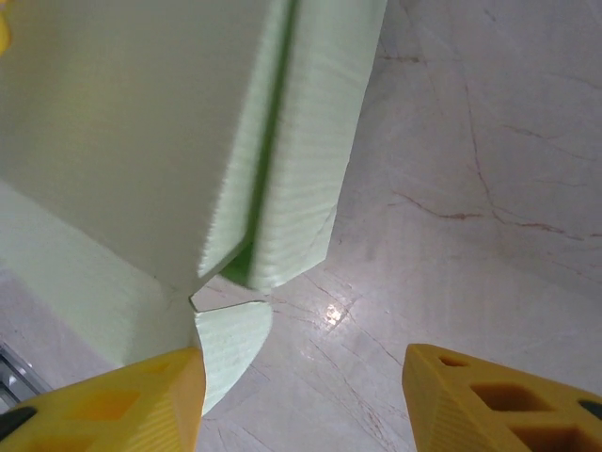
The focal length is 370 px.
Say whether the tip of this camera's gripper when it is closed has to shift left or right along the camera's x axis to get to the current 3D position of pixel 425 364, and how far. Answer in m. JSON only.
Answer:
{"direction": "right", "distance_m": 0.026}

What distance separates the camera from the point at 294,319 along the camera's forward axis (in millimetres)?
163

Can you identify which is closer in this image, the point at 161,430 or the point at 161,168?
the point at 161,430

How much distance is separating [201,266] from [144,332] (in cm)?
3.2

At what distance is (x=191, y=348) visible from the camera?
0.291 ft

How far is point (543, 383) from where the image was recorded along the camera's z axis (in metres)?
0.068

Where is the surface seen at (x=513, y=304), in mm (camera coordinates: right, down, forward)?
(71, 25, 120)

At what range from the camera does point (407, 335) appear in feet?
0.457

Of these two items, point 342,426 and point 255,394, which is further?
point 255,394

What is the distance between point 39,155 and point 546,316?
0.171m

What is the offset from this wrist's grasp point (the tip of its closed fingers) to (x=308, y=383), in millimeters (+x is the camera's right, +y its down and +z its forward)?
(4, 35, 73)

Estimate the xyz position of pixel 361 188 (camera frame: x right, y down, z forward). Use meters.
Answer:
(0.024, -0.014, 0.138)

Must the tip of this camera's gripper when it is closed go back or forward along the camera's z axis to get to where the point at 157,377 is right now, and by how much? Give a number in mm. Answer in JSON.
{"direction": "back", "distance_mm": 19}

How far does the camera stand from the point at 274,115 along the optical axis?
0.270 ft

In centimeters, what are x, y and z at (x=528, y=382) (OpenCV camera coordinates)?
(4.4, 2.9, 6.9)

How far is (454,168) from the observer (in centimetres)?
12.1

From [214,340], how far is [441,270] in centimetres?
8.1

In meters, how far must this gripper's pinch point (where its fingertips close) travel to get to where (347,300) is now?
0.060

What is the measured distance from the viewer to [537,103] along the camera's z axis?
4.24 inches

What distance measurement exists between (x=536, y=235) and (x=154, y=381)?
0.373 feet

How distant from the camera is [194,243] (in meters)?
0.088

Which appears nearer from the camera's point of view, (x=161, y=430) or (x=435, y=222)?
(x=161, y=430)

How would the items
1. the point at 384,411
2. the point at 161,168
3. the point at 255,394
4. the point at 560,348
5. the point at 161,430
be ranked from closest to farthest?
the point at 161,430, the point at 161,168, the point at 560,348, the point at 384,411, the point at 255,394

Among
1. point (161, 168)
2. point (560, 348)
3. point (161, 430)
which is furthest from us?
point (560, 348)

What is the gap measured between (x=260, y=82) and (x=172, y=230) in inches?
1.62

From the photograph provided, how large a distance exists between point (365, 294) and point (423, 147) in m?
0.059

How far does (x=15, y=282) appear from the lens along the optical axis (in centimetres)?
28.6
